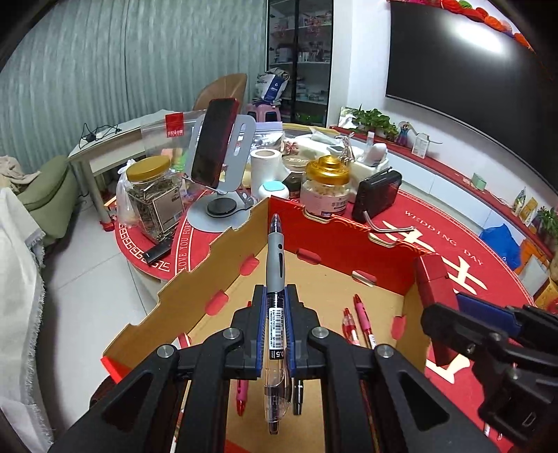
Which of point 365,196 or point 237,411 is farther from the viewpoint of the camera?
point 365,196

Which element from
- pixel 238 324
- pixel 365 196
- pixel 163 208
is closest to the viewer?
pixel 238 324

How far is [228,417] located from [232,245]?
8.07 inches

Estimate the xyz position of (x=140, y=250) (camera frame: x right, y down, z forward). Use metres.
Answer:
(-0.326, 0.030, 0.450)

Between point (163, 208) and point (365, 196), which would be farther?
point (163, 208)

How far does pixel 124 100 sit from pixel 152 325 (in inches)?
83.00

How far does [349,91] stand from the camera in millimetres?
1730

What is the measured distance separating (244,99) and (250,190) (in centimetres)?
224.8

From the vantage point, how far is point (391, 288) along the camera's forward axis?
0.919 feet

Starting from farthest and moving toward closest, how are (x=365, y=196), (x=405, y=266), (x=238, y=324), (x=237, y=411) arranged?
(x=365, y=196)
(x=405, y=266)
(x=237, y=411)
(x=238, y=324)

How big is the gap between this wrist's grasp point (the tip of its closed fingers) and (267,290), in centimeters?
1.3

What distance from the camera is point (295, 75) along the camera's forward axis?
70.85 inches

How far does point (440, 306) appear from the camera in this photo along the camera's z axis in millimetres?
82

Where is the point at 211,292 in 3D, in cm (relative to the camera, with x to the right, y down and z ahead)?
(-7.7, 6.9, 25.5)

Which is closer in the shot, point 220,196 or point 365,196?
point 365,196

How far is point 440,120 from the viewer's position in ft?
3.904

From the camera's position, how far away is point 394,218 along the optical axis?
438 millimetres

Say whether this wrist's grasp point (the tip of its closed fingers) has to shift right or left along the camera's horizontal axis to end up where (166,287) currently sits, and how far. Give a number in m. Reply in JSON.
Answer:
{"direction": "left", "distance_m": 0.101}

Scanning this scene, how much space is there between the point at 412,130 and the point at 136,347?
209.5cm

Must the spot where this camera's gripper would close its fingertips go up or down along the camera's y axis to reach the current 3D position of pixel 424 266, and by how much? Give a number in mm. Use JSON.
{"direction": "up", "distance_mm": 18}

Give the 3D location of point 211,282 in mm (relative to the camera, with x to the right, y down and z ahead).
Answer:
(-75, 54, 248)

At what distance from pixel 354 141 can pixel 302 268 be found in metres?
1.775

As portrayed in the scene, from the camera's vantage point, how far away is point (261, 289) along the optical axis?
0.114m

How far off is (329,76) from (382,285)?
6.721ft

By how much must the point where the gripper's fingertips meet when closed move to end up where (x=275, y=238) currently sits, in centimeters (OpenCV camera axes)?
(0.1, -3.4, 0.8)

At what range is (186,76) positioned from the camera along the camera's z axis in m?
1.542

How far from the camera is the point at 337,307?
0.266 metres
